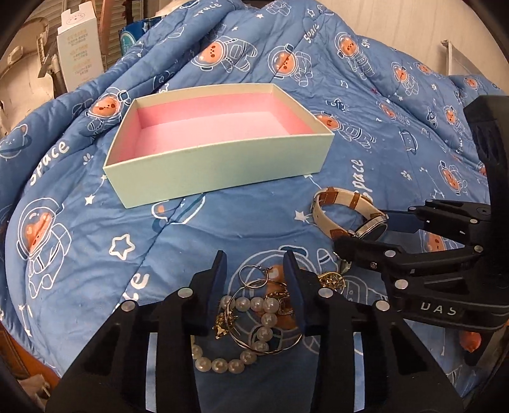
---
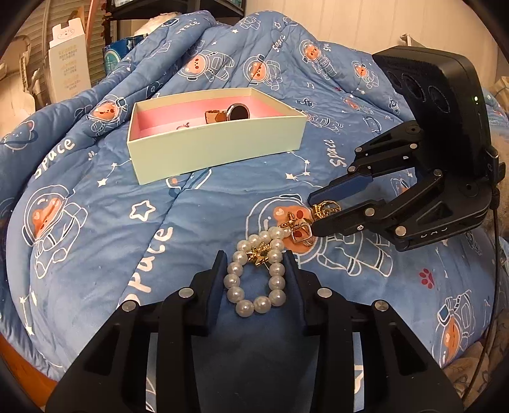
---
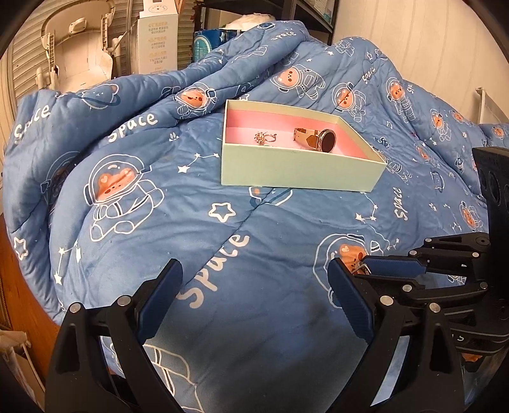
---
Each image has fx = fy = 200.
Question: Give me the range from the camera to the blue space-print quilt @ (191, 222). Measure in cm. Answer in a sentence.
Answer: That's 15.4 centimeters.

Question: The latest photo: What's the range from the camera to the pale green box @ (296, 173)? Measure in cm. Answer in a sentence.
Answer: Its depth is about 19.9 centimeters.

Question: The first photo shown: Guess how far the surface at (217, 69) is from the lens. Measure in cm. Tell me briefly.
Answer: Around 27.3 centimeters.

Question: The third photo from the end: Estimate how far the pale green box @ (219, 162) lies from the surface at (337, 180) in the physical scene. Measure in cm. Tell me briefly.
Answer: 12.4 centimeters

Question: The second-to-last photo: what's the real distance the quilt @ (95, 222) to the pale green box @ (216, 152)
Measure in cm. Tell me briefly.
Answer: About 13.4 centimeters.

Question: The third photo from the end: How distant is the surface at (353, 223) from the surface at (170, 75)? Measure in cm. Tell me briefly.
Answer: Straight line: 35.6 centimeters.

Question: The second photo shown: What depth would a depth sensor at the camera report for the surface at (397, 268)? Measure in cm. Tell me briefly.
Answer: Close to 12.2 centimeters.

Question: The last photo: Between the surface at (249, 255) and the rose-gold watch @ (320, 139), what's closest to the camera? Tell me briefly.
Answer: Should be the surface at (249, 255).

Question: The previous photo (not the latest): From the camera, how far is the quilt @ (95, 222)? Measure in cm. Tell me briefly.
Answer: 12.2 centimeters, roughly.

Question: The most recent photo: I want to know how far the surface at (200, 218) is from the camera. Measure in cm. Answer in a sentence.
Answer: The camera is 15.9 centimeters from the surface at (200, 218).

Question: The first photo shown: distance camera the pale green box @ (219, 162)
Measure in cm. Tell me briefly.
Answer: Estimated at 14.7 centimeters.

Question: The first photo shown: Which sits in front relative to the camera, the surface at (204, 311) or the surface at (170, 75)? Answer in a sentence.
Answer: It looks like the surface at (204, 311) is nearer.

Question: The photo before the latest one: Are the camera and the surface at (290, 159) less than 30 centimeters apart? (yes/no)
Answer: Yes

